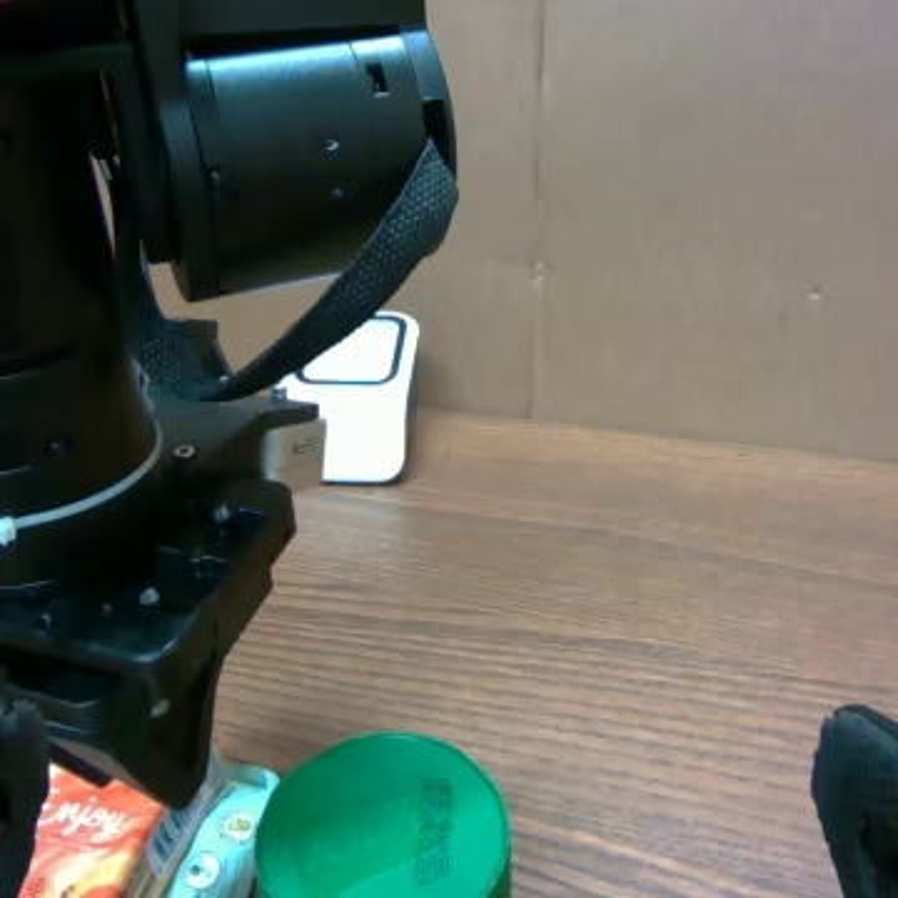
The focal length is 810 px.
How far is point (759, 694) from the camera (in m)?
0.363
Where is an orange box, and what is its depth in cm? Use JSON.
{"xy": [98, 821], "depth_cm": 25.0}
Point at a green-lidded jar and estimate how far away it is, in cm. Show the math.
Position in the image: (385, 824)
Opposite edges: (265, 815), (507, 815)
Apparent span = 507 - 265 = 242 px
Actual span ≈ 6.3 cm
Depth = focal length * actual span / apparent span = 810 * 6.3 / 242 = 21.1 cm
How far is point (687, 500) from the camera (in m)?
0.528
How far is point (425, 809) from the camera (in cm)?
20.9
